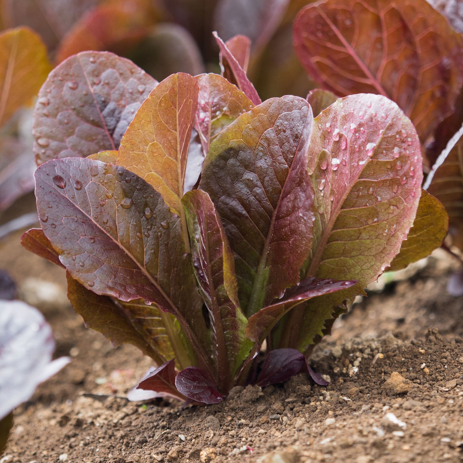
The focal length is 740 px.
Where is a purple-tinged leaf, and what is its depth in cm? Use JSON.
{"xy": [358, 201], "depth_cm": 30.1}
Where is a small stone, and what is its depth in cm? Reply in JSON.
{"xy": [397, 384], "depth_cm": 30.8}
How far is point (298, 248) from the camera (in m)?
0.297
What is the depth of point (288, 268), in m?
0.302
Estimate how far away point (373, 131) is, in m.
0.287
